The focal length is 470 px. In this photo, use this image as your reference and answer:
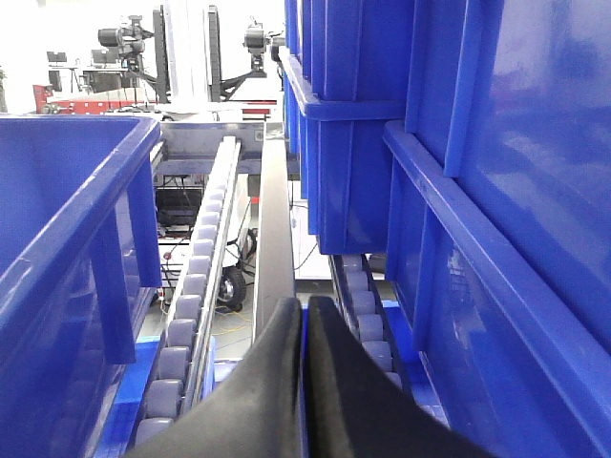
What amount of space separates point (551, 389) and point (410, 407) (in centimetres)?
16.4

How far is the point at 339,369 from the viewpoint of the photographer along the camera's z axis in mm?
82

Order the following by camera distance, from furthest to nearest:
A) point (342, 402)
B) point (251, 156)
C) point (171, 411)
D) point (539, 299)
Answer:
point (251, 156) > point (171, 411) > point (539, 299) > point (342, 402)

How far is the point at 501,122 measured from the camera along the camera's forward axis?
0.809ft

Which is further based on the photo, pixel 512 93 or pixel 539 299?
pixel 512 93

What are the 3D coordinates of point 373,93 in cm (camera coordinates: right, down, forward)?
(6.3, -11.2, 43.4)

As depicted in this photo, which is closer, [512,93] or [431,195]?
[512,93]

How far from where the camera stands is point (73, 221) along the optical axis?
0.792 ft

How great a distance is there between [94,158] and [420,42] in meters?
0.291

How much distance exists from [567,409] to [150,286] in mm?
359

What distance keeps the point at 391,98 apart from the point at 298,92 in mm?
107

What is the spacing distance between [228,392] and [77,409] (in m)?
0.261

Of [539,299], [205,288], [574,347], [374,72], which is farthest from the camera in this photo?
[205,288]

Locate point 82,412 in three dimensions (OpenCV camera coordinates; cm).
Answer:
(-13.7, 12.1, 29.3)

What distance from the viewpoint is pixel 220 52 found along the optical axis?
2110 millimetres

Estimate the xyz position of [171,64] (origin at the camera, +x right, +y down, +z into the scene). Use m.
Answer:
(-0.594, -0.672, 2.095)

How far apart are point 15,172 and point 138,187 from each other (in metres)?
0.129

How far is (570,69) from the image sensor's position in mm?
189

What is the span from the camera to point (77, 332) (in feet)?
0.899

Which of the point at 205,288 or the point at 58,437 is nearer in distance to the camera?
the point at 58,437

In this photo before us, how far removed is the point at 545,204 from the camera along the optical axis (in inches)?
8.26

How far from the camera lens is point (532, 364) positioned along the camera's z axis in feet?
0.705

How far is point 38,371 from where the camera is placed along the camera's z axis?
226mm
